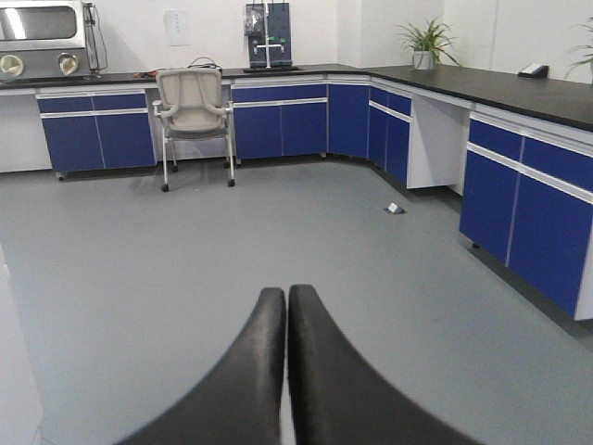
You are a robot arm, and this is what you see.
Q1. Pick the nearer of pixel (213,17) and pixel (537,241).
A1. Pixel (537,241).

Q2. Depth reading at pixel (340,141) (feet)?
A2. 12.2 feet.

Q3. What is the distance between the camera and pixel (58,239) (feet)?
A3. 8.3 feet.

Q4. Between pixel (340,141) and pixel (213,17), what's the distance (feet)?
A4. 5.2 feet.

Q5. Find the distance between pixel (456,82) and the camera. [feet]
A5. 8.1 feet.

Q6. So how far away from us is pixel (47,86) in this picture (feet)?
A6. 10.8 feet.

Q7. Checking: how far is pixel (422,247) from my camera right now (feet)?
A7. 7.5 feet.

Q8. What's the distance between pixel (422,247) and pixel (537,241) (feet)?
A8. 2.1 feet.

